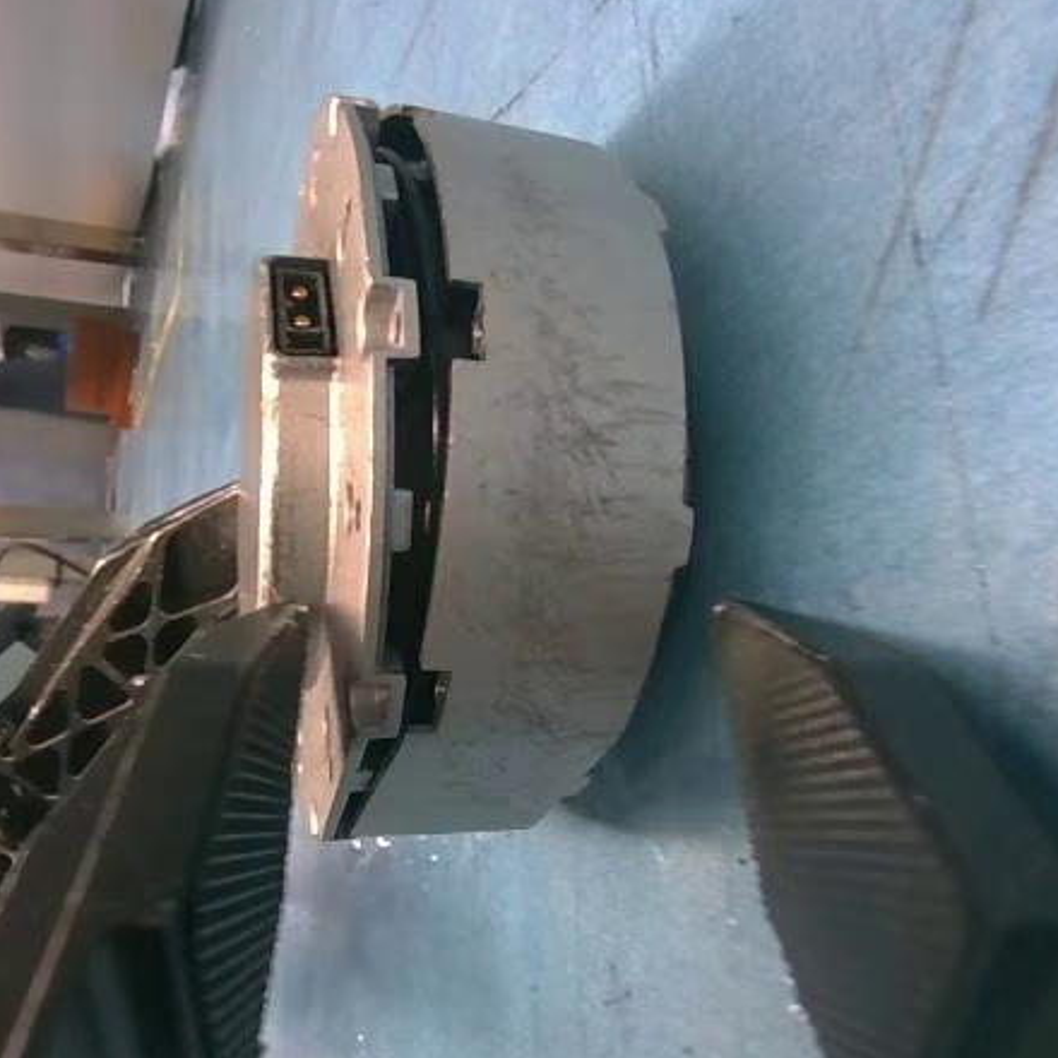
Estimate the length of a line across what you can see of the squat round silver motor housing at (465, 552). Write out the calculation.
True span ~ 8.8 cm
Edge pixels: (459, 831), (476, 122)
Span in the image = sqrt((476 - 459)**2 + (831 - 122)**2) = 709 px
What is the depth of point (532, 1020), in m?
0.143
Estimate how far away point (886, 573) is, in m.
0.088
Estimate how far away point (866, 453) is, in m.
0.091
